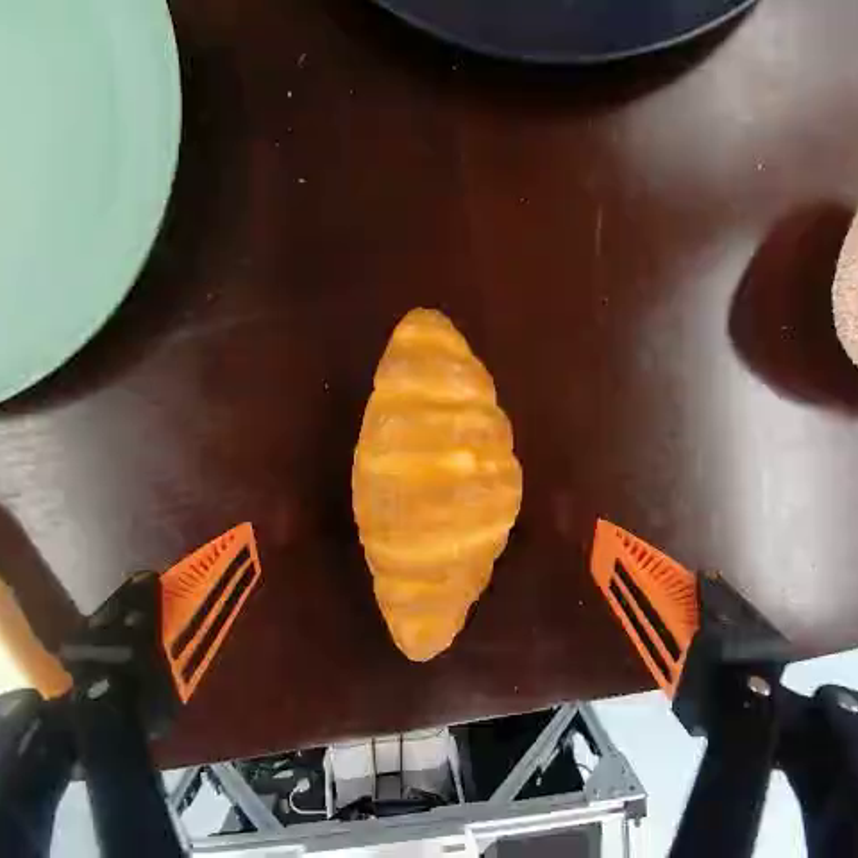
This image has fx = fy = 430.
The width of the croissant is 6.5 cm.
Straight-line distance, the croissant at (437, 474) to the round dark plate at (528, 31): 18.4 cm.
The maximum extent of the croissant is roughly 13.8 cm.
